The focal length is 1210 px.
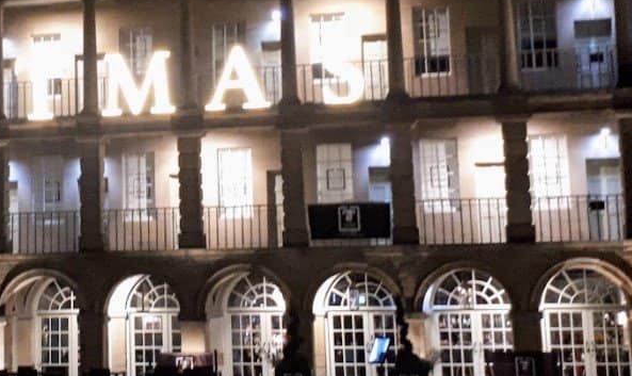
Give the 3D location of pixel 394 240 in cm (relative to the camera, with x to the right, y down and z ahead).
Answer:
(162, 108, 2589)

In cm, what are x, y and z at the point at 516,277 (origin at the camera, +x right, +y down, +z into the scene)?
(404, 181, 2561)

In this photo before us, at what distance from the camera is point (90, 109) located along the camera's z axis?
26.6 metres

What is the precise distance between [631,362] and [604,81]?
5878mm

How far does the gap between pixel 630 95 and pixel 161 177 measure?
1022 centimetres

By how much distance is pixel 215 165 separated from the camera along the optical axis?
2746 centimetres

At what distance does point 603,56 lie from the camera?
26.7 m

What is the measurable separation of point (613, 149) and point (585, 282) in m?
2.91

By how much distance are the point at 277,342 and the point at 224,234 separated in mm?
2674

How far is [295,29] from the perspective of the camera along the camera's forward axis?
27.4 metres

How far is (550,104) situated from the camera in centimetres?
2596

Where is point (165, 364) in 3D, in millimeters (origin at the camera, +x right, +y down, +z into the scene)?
(-2988, 3515, 24082)

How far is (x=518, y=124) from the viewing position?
25.9 m

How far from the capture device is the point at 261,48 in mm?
27432

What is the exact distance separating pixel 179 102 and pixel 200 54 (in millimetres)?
1645

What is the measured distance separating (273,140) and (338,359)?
506cm

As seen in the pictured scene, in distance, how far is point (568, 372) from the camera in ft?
88.4

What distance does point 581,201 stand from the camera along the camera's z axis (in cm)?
2672
